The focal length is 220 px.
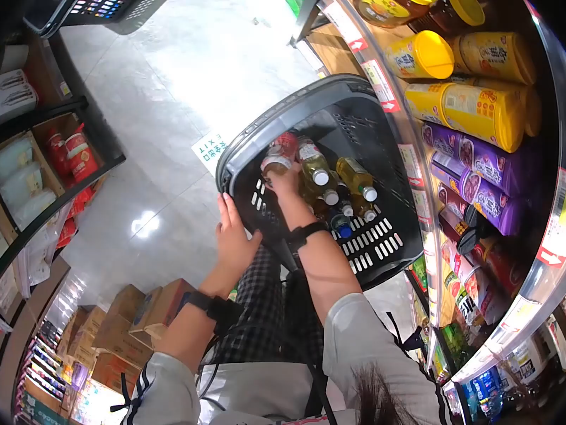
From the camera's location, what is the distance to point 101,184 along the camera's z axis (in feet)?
2.473

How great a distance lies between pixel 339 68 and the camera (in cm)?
54.9

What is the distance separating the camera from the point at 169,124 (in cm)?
71.6

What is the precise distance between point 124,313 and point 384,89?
1.596m

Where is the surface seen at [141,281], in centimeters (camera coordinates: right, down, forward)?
(-94.4, 45.1, 118.0)

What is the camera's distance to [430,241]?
44.8cm

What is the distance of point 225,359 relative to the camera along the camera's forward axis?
0.359 meters

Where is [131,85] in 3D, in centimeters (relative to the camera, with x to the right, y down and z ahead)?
(-60.2, -52.1, 60.3)

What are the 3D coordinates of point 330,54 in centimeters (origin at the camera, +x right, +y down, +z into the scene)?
(14.6, -48.3, 52.3)

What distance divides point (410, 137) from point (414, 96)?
88 millimetres

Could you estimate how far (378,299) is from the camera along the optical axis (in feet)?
4.508

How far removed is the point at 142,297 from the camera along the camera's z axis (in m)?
1.172

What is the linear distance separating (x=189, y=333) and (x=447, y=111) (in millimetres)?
445

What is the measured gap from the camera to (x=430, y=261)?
490 mm

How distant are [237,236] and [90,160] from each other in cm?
75.9

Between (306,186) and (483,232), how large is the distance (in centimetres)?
52.4

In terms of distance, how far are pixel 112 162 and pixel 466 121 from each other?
1.088 meters

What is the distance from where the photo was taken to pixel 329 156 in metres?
0.805
